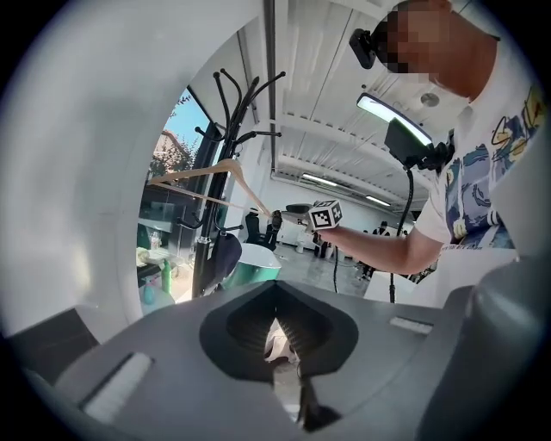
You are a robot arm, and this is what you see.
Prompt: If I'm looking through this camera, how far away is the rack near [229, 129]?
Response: roughly 1.4 feet

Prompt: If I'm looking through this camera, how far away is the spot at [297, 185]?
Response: roughly 14.7 feet

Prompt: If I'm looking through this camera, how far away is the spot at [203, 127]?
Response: roughly 3.2 feet

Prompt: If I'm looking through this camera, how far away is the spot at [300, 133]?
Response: roughly 7.7 feet

